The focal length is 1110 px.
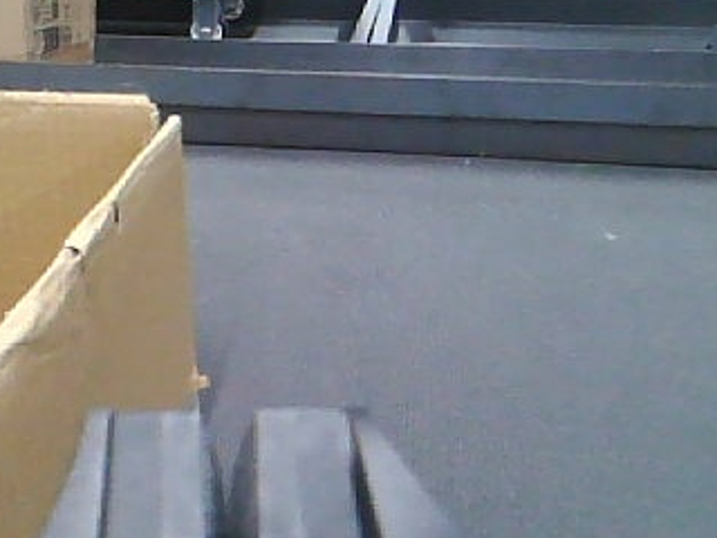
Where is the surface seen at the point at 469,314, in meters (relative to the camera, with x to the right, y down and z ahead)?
(0.074, 0.031, 0.770)

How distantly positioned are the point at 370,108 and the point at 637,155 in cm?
24.2

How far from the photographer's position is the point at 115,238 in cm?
43.4

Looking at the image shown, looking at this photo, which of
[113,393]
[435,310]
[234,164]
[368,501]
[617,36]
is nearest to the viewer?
[368,501]

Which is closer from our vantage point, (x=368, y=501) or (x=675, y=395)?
(x=368, y=501)

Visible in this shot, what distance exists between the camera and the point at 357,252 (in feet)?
2.816

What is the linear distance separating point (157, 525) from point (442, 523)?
2.3cm

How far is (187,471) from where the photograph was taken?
0.307 feet

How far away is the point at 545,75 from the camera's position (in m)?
1.217

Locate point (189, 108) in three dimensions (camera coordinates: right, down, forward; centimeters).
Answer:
(-16.1, -15.3, 104.4)

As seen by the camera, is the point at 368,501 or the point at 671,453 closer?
the point at 368,501

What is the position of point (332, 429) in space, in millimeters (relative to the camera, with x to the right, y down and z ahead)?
(-2, 15, 104)

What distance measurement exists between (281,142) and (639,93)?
325 millimetres

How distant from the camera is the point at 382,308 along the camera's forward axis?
2.537ft

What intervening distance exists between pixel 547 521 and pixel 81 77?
0.661 meters

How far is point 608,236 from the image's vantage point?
895 mm

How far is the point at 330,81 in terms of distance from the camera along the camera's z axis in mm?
1022

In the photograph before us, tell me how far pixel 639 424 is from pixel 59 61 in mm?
748

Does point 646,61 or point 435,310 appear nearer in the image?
point 435,310

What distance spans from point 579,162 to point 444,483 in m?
0.518

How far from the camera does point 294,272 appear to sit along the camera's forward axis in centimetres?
82.3

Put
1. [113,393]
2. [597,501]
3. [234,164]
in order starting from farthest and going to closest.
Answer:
1. [234,164]
2. [597,501]
3. [113,393]

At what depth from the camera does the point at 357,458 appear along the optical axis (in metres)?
0.100
